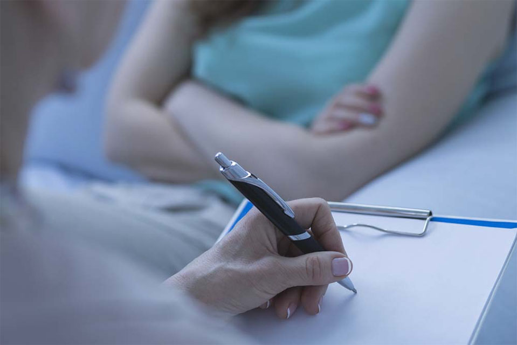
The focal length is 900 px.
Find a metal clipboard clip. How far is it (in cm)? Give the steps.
Location: (383, 213)
Endpoints: (330, 208), (429, 220)
Size in the image = √((429 − 330)² + (220 − 208)²) = 100 px
Real size ≈ 8.0 cm
Distance from the camera = focal length × real size ÷ size in the image = 900 × 8.0 ÷ 100 = 72.0 cm
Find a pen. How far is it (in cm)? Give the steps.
Location: (271, 208)
Endpoints: (217, 154), (356, 291)
Size in the image = √((356 − 217)² + (291 − 154)²) = 195 px
Real size ≈ 13.6 cm
Distance from the camera = focal length × real size ÷ size in the image = 900 × 13.6 ÷ 195 = 62.8 cm
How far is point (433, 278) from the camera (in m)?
0.635
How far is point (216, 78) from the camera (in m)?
1.058
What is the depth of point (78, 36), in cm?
48.3
